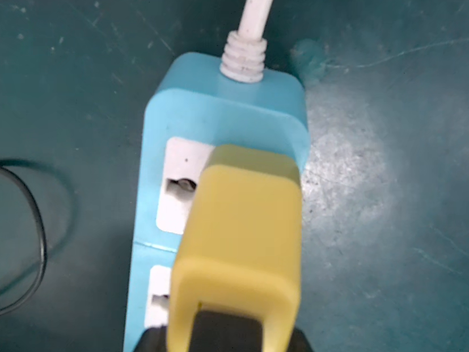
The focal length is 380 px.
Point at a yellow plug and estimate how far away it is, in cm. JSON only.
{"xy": [237, 259], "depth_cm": 7.7}
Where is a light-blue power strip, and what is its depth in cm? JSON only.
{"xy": [203, 110], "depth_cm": 10.5}
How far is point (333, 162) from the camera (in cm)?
14.7
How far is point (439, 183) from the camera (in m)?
0.145
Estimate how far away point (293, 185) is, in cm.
9.4
